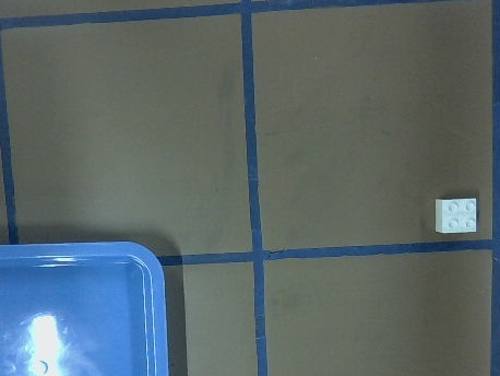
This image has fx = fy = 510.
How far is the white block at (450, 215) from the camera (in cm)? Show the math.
Real span ≈ 3.7 cm
Edges: (436, 215), (476, 215)
Apparent span = 476 − 436 = 40 px
Distance = focal length × real span ÷ apparent span = 510 × 3.7 ÷ 40 = 47.2 cm
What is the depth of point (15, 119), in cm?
49.9
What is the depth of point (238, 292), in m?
0.52
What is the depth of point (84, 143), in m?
0.50
